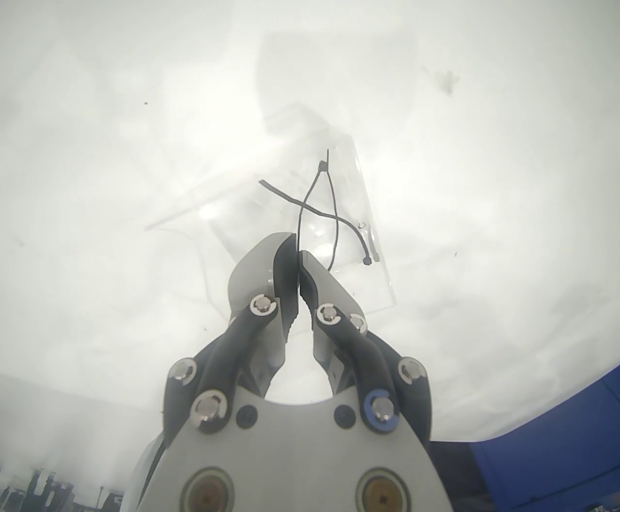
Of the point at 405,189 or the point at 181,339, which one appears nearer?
the point at 405,189

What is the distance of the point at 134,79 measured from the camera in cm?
10.3

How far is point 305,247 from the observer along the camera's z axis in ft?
0.515

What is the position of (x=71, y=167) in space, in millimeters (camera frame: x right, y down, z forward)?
(-132, -51, 125)

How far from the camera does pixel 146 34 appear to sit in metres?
0.093

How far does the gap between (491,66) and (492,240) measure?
0.106m

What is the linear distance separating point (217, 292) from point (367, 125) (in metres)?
0.150

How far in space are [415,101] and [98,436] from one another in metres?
0.601

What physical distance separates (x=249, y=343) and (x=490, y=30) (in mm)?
169

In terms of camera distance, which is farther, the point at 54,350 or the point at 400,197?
the point at 54,350

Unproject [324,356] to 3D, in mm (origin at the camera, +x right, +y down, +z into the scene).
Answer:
(9, 39, 90)

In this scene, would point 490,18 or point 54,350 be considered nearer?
point 490,18

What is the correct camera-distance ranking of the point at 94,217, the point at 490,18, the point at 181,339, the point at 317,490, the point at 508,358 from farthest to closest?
1. the point at 508,358
2. the point at 181,339
3. the point at 94,217
4. the point at 490,18
5. the point at 317,490

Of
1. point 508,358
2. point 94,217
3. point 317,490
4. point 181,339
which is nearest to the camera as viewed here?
point 317,490

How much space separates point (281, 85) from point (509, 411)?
0.526 metres

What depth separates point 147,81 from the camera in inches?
4.08

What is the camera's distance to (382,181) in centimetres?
13.3

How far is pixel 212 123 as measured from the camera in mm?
115

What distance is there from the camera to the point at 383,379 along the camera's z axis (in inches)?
2.56

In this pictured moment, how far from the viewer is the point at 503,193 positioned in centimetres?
13.7

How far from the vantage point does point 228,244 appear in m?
0.155

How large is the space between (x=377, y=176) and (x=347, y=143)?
2.6 centimetres

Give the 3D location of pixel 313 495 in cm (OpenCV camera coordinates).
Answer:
(0.2, 4.8, 4.4)
